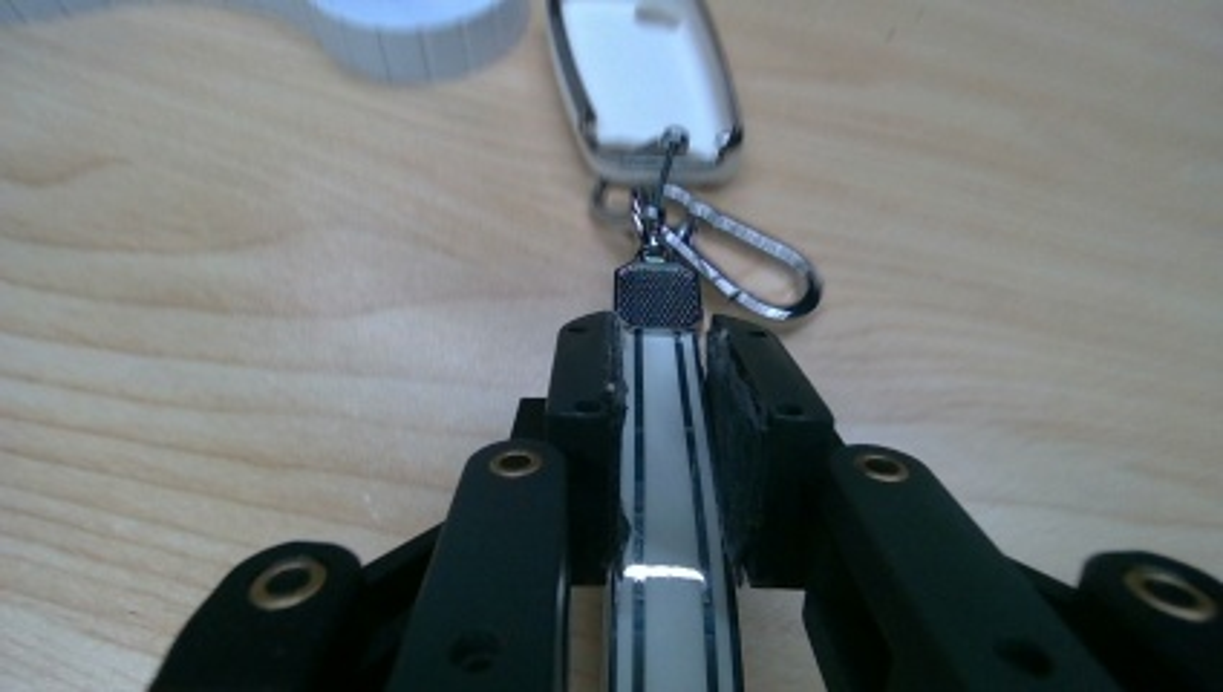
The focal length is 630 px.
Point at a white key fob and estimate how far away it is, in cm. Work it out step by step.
Pixel: (644, 79)
Endpoints: (561, 92), (734, 92)
Size in the image = 734 - 561 = 173 px
Real size ≈ 4.2 cm
Depth = focal length × real size / size in the image = 630 × 4.2 / 173 = 15.3 cm
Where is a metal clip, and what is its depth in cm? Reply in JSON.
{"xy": [748, 266], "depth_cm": 14.0}
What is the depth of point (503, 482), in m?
0.070
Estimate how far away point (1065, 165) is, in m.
0.161
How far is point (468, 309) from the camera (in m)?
0.130
